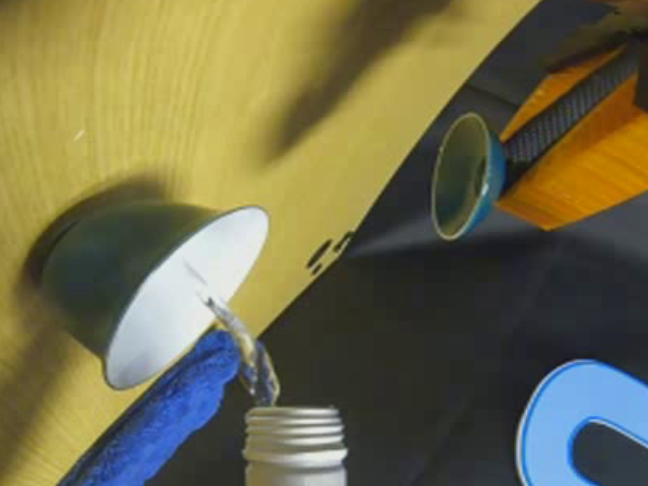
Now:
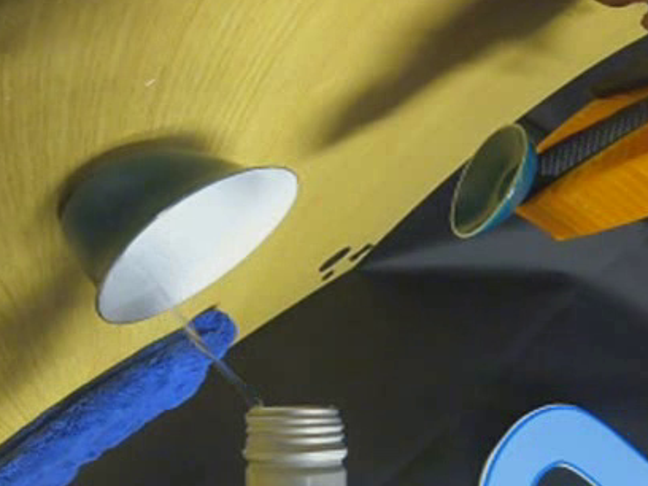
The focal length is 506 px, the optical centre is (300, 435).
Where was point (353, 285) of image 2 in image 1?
[342, 274]
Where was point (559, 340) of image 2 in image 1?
[561, 296]
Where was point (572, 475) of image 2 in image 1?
[605, 429]
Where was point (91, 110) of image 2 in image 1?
[29, 179]
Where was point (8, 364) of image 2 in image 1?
[22, 423]
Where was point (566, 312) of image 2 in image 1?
[561, 267]
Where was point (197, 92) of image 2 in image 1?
[132, 134]
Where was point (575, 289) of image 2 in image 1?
[565, 243]
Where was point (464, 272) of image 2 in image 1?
[452, 245]
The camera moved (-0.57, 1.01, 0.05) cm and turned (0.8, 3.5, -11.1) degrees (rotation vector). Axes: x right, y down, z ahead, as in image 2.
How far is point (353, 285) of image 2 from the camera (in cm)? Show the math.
Same point in image 1: (342, 274)
Lens distortion: too large to triangulate
Depth ~ 61.5 cm
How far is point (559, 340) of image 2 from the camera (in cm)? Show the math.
Same point in image 1: (561, 296)
Lens distortion: too large to triangulate
Depth ~ 55.4 cm
